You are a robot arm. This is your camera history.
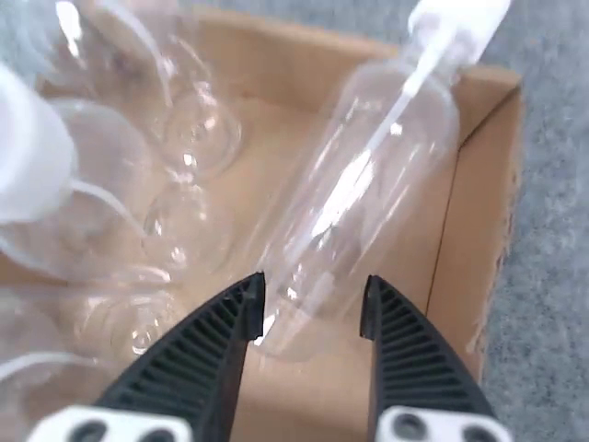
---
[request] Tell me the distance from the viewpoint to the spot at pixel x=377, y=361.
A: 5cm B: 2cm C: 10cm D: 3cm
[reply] C
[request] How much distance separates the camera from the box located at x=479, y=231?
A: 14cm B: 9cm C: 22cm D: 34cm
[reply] A
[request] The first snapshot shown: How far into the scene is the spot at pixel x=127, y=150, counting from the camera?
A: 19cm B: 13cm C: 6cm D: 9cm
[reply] A
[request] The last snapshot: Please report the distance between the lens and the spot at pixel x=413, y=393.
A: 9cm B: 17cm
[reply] A
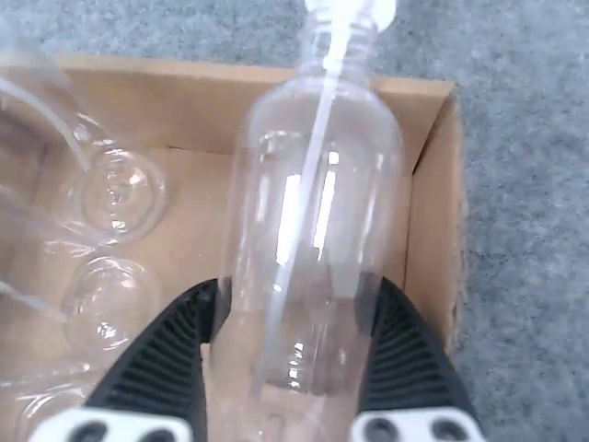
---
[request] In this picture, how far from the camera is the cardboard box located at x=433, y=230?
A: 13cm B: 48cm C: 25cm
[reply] A
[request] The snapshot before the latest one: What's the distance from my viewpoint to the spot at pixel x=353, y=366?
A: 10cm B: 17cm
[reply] B
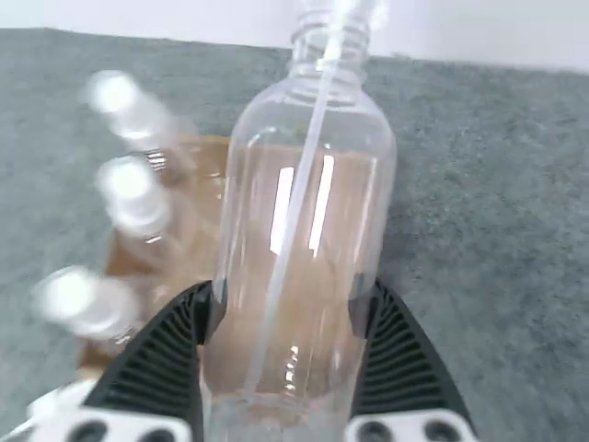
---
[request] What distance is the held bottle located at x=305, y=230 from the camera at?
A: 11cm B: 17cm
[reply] A
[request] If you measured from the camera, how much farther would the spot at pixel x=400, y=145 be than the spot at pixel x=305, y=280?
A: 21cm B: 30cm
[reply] A
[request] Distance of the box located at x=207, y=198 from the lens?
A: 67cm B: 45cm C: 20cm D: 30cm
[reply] D
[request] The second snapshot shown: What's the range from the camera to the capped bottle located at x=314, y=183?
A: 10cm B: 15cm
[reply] A
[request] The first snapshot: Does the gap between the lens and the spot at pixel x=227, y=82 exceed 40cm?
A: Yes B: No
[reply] B
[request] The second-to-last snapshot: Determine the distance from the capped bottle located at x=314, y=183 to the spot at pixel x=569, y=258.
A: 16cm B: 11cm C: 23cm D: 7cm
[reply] B
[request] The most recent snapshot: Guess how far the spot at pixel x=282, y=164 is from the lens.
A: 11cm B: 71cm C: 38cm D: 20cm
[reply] A
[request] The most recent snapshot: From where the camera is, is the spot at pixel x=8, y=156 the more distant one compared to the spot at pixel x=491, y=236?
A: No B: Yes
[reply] B
